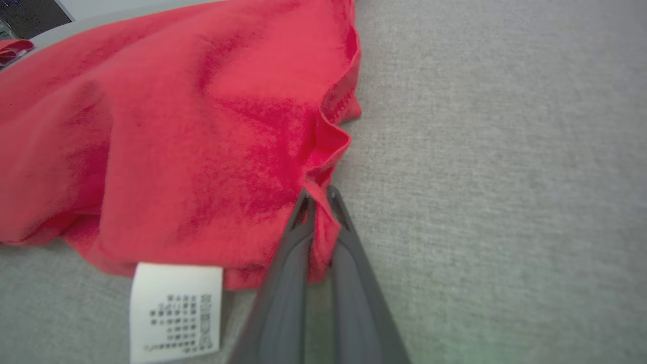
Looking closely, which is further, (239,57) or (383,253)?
(239,57)

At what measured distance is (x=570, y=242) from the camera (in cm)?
7.9

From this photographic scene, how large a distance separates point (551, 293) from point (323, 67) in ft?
0.444

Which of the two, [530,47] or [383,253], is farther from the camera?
[530,47]

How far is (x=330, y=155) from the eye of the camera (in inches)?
4.25

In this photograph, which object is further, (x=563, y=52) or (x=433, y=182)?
(x=563, y=52)

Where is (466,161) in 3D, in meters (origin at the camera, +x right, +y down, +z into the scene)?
(0.059, -0.007, 0.100)

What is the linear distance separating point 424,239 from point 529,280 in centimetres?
3.4

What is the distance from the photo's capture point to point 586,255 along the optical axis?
0.250 ft

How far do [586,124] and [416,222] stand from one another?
90 mm

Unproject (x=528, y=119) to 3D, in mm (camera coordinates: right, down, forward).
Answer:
(92, -26, 107)

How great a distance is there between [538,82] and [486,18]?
0.237 feet

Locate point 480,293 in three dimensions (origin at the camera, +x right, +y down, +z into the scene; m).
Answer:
(0.050, 0.036, 0.076)

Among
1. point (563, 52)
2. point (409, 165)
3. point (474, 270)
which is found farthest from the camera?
point (563, 52)

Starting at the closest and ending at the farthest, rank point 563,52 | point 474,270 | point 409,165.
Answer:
point 474,270 < point 409,165 < point 563,52

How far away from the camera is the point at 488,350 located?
6.9 cm

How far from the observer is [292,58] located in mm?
142

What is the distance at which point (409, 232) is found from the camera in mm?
89

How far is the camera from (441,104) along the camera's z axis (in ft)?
0.389

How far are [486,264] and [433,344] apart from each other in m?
0.031

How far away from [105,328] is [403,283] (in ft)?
0.365

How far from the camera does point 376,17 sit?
17.7 cm

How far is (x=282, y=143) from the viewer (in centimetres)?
11.4
